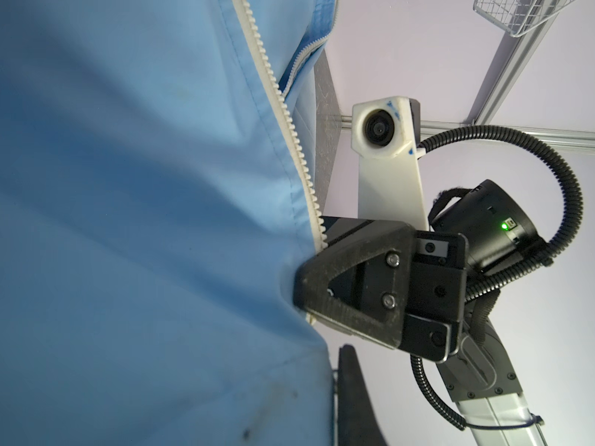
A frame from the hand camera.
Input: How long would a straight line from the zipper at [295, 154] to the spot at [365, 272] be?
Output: About 7.5 cm
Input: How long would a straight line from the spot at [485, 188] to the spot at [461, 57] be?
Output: About 48.2 cm
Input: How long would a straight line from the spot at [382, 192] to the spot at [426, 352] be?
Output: About 9.1 cm
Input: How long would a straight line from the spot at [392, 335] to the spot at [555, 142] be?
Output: About 81.2 cm
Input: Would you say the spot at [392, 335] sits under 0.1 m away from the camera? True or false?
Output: False
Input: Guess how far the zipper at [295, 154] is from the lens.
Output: About 10.0 cm
